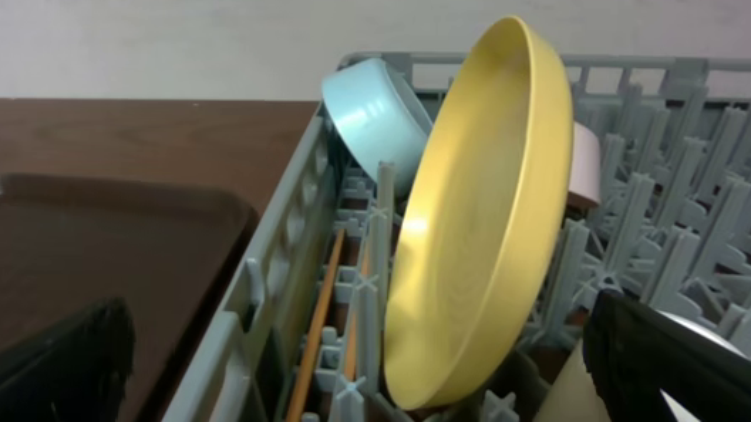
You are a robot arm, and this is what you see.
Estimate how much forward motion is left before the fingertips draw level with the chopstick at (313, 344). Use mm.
About 128 mm, forward only.
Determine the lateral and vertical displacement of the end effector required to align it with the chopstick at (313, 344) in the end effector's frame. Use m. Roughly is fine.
It's 0.02 m left and 0.14 m down in the gripper's frame.
